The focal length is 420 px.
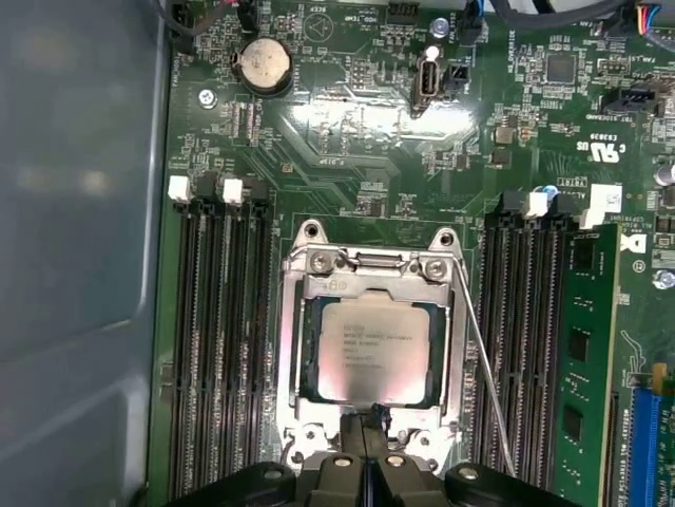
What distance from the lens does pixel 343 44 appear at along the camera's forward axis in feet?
0.574

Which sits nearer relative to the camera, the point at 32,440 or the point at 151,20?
the point at 32,440

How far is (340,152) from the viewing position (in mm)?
175

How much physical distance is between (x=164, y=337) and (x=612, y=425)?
0.191 meters

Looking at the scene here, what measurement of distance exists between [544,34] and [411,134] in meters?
0.071

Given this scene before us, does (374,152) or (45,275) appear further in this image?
(374,152)

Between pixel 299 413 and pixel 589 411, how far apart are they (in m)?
0.109

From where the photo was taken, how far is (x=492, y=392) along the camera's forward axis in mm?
172

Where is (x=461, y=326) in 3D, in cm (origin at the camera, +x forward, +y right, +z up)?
(17.3, 5.2, -2.8)

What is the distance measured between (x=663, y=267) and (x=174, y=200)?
208 millimetres

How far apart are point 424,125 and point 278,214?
0.072 meters

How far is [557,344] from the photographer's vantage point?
6.71 inches

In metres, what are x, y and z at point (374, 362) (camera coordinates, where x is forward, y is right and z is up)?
(0.168, 0.016, -0.041)

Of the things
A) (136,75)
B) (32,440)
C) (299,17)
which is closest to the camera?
(32,440)

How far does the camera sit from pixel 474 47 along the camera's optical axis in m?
0.175

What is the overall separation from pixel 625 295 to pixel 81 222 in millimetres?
208

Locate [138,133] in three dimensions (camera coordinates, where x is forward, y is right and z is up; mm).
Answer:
(157, -75, 48)

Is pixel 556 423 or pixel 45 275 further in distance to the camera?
pixel 556 423

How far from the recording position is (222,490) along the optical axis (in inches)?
3.63

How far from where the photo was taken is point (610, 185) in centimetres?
17.5

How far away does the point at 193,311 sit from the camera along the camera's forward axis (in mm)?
174

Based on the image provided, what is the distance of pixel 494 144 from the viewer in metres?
0.175

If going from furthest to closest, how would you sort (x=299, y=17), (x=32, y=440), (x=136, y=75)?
(x=299, y=17), (x=136, y=75), (x=32, y=440)
